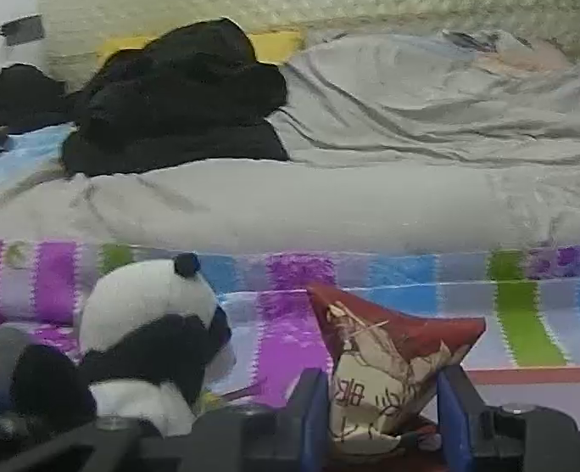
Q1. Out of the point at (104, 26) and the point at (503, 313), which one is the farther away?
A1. point at (104, 26)

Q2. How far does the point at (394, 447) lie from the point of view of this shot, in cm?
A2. 14.5

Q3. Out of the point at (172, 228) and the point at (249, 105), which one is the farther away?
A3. point at (249, 105)

